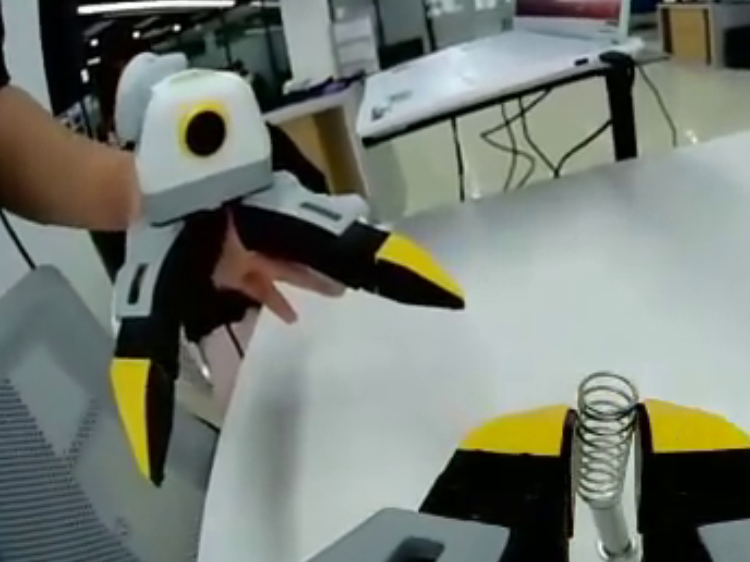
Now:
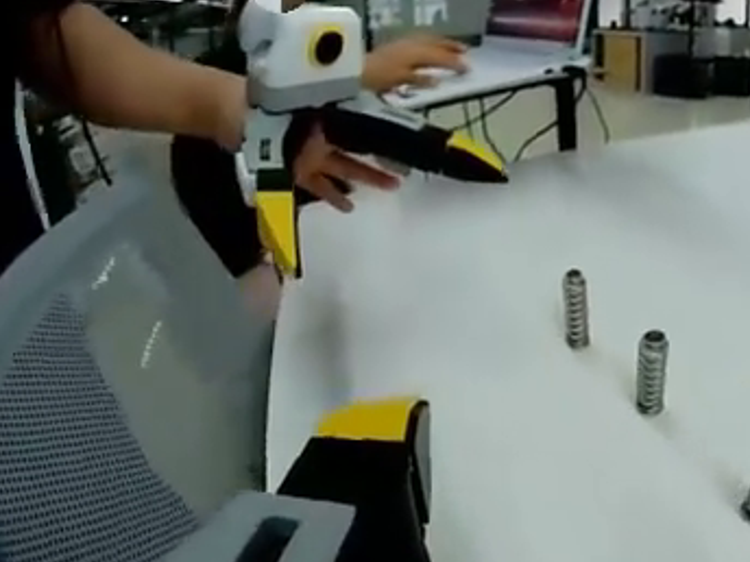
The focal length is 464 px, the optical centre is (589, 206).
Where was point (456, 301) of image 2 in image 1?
[432, 442]
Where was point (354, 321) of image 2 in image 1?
[300, 456]
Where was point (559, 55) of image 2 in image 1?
[600, 40]
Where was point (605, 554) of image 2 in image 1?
out of view
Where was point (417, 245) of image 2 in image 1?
[402, 324]
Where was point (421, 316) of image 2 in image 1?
[382, 465]
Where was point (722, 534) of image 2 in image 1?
out of view
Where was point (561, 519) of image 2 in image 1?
out of view
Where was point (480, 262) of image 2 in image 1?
[478, 365]
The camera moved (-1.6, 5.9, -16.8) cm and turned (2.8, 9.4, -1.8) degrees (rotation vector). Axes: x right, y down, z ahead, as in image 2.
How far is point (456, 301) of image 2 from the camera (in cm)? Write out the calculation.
In image 1: (432, 442)
Lens distortion: too large to triangulate
Estimated depth ~ 36.5 cm
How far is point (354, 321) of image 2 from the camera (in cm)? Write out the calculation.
In image 1: (300, 456)
Lens distortion: too large to triangulate
Estimated depth ~ 33.5 cm
